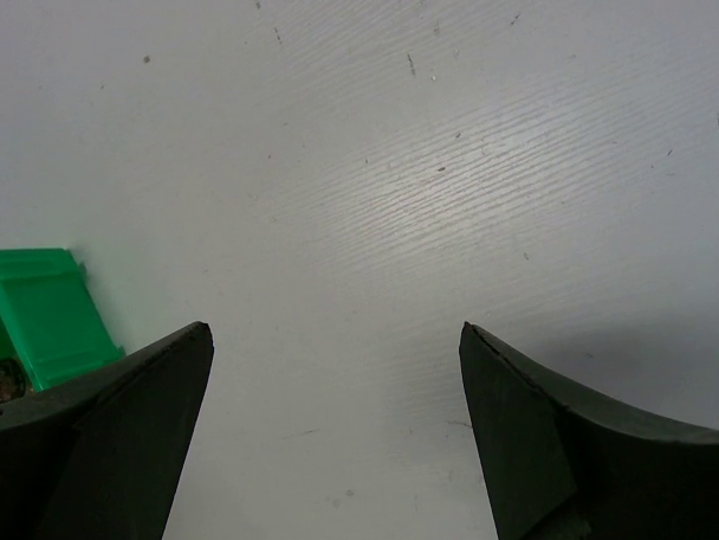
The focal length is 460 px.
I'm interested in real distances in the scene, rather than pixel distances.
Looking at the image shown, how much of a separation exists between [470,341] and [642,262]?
165mm

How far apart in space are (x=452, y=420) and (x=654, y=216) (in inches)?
6.54

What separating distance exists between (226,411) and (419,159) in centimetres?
24.7

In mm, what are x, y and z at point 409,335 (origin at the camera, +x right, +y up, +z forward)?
(33, -43, 304)

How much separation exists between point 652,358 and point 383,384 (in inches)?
6.26

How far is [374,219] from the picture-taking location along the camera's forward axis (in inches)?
12.14

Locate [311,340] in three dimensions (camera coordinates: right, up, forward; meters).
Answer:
(-0.035, -0.051, 0.334)

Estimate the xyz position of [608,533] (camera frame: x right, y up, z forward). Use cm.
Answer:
(3.6, -3.8, 6.6)

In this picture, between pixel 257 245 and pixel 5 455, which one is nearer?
pixel 5 455

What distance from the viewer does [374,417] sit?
318 millimetres

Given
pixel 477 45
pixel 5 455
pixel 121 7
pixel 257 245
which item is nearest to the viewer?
pixel 5 455

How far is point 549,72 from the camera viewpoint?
0.26 m

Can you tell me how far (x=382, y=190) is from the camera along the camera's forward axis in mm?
305

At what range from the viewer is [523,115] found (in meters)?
0.27

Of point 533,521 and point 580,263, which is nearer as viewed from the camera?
point 533,521

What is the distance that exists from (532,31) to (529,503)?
0.847 ft

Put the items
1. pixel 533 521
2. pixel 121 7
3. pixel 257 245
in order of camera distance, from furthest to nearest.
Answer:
pixel 121 7
pixel 257 245
pixel 533 521

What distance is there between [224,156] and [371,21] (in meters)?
0.14

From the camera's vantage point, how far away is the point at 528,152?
0.879ft

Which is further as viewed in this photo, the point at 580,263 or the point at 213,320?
the point at 213,320

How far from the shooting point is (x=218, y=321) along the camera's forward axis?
36.7 cm

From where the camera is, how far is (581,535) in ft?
0.23

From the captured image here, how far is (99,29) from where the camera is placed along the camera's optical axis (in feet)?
1.30
